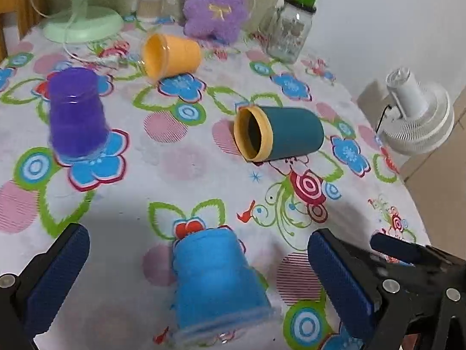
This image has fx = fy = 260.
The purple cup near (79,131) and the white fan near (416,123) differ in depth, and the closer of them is the purple cup.
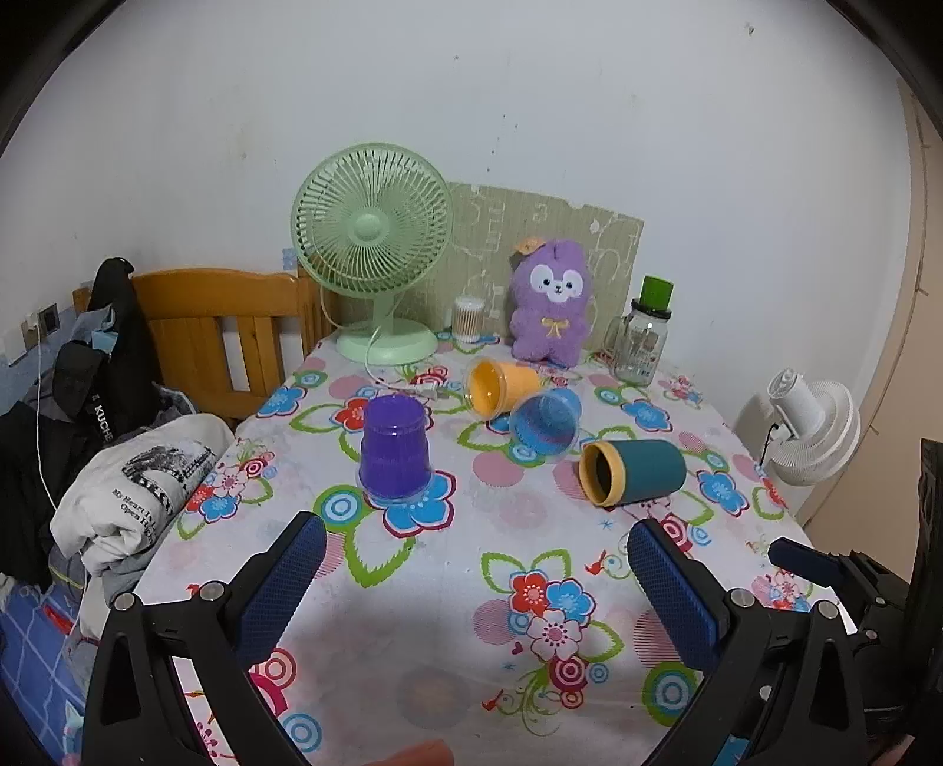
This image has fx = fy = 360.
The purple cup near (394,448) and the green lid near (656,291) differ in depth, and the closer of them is the purple cup.
